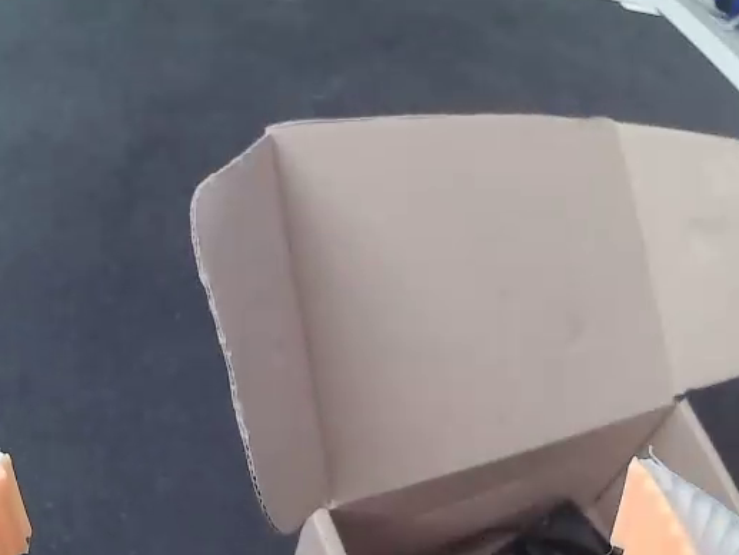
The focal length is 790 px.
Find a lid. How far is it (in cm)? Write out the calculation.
Pixel: (449, 293)
Opposite edges: (449, 115), (535, 445)
Span in the image = √((535 - 449)² + (445 - 115)²) = 341 px
Physical span ≈ 12.8 cm
Distance = focal length · physical span / span in the image = 790 · 12.8 / 341 = 29.7 cm
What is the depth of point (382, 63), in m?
0.63
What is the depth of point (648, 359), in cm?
31.0
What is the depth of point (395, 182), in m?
0.28
